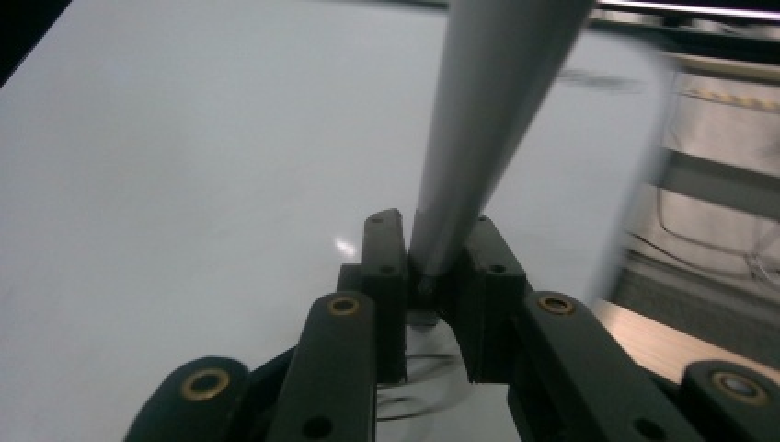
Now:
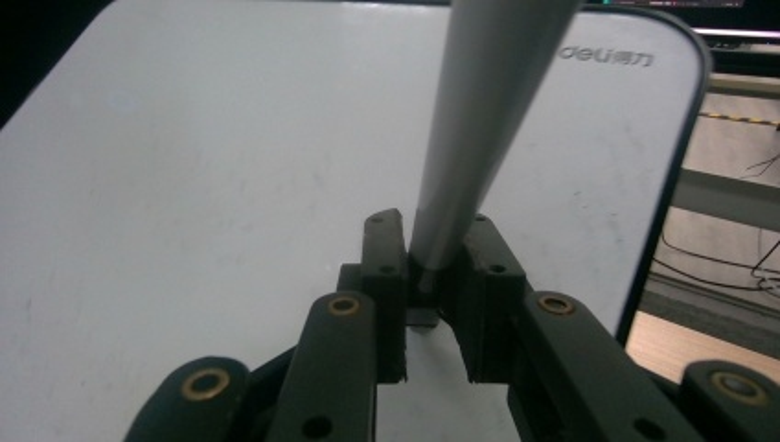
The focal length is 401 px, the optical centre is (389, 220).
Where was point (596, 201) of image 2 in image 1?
[557, 235]
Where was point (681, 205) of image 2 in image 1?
[681, 190]
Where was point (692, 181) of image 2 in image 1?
[694, 167]
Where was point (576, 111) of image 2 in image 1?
[546, 135]
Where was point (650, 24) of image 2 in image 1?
[629, 45]
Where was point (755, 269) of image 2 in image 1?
[750, 258]
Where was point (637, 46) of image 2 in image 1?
[614, 69]
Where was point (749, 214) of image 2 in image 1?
[749, 203]
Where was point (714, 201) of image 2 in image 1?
[715, 188]
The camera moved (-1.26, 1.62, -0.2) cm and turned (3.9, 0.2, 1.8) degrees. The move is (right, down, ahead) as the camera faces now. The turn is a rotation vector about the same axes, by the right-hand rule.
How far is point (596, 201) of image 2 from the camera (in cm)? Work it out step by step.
In image 1: (557, 235)
Lens distortion: small
Without the rotation = (557, 235) rotated by (-3.9, -0.2, -1.8) degrees = (557, 257)
Parallax in y = 257 - 201 = 56 px
Pixels from centre = 257 - 220 = 37 px
Depth = (focal length · move down - pixels from centre · move ahead) / parallax = (401 · 1.62 - 37 · (-0.2)) / 56 = (649.62 - (-7.4)) / 56 = 657.02 / 56 = 11.7 cm
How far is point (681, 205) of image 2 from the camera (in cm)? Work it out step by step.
In image 1: (681, 190)
Lens distortion: small
Without the rotation = (681, 190) rotated by (-3.9, -0.2, -1.8) degrees = (677, 208)
Parallax in x = 677 - 681 = -4 px, too small to triangulate
Estimated depth ≈ 142.5 cm
